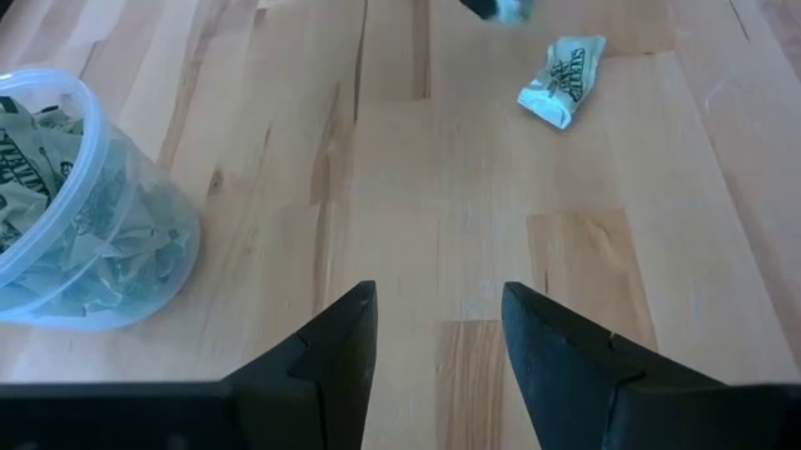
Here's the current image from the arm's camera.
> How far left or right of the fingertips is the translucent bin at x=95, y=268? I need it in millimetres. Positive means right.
-133
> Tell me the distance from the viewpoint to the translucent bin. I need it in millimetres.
159
